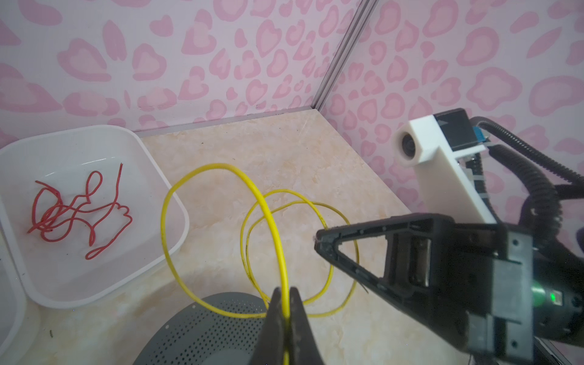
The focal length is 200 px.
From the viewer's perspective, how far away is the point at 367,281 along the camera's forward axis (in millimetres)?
139

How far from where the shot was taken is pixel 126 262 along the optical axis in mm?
294

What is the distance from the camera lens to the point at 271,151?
545 millimetres

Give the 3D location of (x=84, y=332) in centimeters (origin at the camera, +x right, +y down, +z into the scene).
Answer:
(-23.9, 16.8, 24.5)

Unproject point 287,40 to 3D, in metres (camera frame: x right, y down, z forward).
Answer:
(0.009, -0.340, 0.523)

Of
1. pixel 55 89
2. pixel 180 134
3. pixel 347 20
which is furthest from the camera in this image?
pixel 347 20

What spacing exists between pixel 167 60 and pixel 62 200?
28.1 centimetres

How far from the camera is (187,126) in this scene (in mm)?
492

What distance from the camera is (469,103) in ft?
1.660

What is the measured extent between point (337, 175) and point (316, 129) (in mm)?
185

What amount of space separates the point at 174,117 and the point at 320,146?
405 mm

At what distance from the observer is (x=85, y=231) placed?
298mm

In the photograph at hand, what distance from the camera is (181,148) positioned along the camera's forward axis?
1.464ft

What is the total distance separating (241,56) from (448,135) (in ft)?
1.522

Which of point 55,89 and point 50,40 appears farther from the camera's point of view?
point 55,89

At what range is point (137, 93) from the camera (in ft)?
1.315

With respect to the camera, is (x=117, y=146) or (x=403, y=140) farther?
(x=117, y=146)
